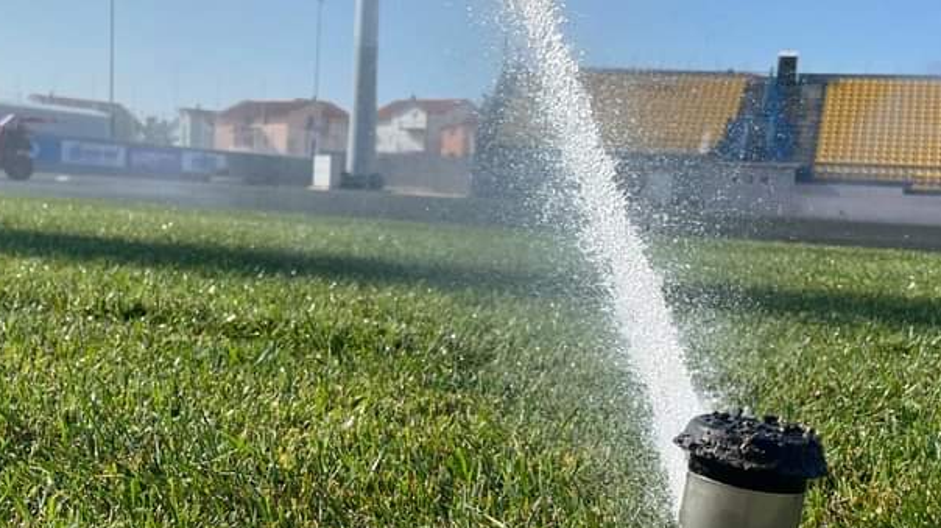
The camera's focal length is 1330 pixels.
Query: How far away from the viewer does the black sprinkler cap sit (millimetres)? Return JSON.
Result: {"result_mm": 513}
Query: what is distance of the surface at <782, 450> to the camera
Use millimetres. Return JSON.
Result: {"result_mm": 513}
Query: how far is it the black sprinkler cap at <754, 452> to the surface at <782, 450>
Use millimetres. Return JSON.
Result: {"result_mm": 11}
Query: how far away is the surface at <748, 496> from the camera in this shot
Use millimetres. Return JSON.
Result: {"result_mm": 515}
